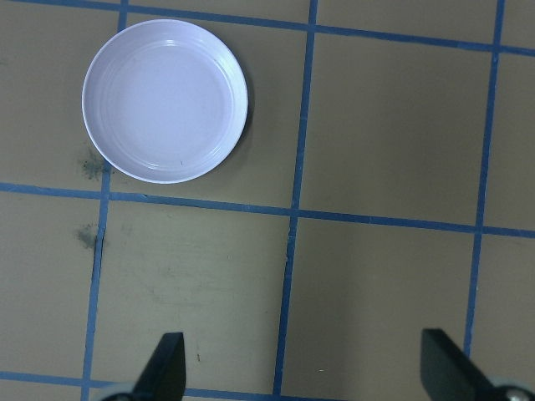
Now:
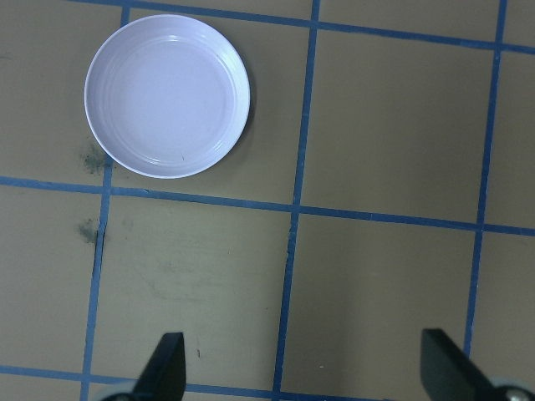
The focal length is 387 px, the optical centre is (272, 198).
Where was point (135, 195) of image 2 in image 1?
[134, 200]
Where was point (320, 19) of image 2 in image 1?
[318, 23]
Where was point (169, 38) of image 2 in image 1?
[166, 42]
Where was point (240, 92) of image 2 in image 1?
[238, 96]
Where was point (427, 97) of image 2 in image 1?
[425, 99]
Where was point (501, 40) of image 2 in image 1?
[499, 42]
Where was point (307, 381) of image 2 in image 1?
[307, 384]
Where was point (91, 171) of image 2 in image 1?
[90, 176]
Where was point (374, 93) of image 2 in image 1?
[372, 96]
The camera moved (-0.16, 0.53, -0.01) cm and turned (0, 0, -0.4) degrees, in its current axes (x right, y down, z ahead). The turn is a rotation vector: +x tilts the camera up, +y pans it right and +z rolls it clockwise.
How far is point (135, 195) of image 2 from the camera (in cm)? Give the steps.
Match in image 1: (134, 200)
Lens distortion: small
Corrected for the turn = (134, 200) rotated by (0, 0, 0.4) degrees = (134, 199)
Shift in y = 199 − 195 = 4 px, too small to triangulate
Depth ≈ 48.4 cm
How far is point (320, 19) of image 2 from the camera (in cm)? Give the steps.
Match in image 1: (318, 23)
Lens distortion: small
Corrected for the turn = (318, 23) rotated by (0, 0, 0.4) degrees = (319, 23)
Shift in y = 23 − 19 = 4 px, too small to triangulate
Depth ≈ 49.4 cm
